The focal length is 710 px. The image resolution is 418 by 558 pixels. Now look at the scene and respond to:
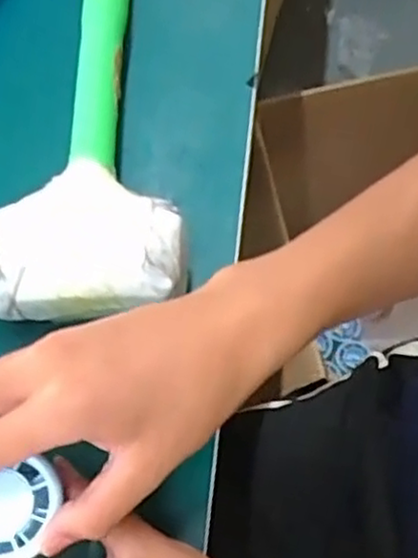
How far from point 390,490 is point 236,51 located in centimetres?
32.0

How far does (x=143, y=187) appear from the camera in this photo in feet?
1.44

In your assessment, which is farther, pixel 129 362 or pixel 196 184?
pixel 196 184

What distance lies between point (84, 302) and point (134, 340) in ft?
0.28

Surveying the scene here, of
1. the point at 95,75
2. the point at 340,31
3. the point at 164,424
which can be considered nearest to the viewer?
the point at 164,424

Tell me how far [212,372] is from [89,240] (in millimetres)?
119

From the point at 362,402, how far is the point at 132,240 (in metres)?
0.29

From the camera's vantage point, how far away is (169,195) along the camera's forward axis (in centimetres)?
44.6

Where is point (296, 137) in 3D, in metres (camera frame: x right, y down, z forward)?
(0.103, -0.164, 0.900)

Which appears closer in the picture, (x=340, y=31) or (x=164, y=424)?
(x=164, y=424)

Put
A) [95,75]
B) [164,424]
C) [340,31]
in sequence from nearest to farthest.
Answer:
[164,424] < [95,75] < [340,31]

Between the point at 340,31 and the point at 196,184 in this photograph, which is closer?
the point at 196,184

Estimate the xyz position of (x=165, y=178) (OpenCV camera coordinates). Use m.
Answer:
(-0.027, -0.059, 0.449)

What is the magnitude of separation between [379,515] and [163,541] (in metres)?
0.24

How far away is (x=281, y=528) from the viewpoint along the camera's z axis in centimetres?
53.5

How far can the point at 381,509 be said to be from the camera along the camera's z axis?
490 millimetres

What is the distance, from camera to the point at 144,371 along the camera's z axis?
0.29 meters

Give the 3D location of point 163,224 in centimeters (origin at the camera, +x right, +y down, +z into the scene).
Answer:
(-2.4, -2.7, 37.7)

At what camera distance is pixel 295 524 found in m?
0.53

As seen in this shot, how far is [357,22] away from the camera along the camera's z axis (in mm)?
1439

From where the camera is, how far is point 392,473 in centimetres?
49.1

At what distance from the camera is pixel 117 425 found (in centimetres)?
28.2

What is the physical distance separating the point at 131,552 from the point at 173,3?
1.238 ft
